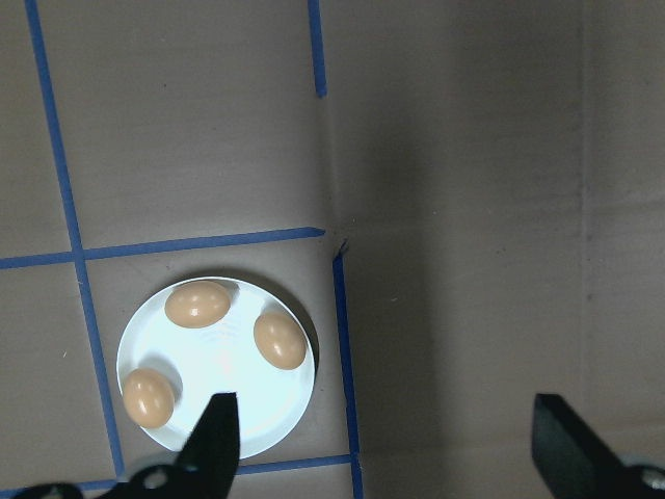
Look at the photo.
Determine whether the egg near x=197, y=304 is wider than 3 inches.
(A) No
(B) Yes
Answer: (A)
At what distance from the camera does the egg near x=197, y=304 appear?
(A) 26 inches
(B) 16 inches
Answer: (B)
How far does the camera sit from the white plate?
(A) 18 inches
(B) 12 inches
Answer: (A)
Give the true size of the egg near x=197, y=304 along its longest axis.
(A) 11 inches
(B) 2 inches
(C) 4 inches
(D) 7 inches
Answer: (B)
